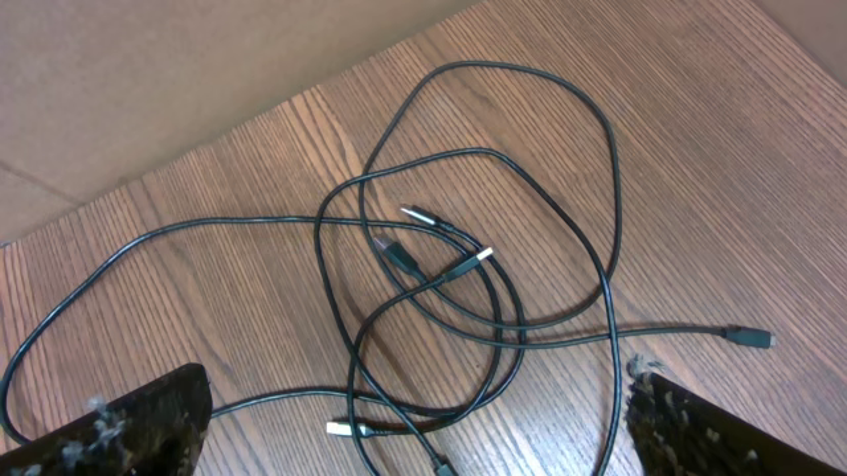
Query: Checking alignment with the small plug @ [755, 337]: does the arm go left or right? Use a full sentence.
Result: The side of the gripper that the small plug @ [755, 337] is on is the right.
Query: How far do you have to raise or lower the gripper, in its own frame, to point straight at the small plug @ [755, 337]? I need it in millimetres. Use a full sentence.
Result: The up/down move of the end effector in its own frame that lines it up with the small plug @ [755, 337] is 123 millimetres down.
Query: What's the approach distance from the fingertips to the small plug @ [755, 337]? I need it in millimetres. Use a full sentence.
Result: Moving straight along its axis, the tool tip reaches the level of the small plug @ [755, 337] after 170 millimetres.
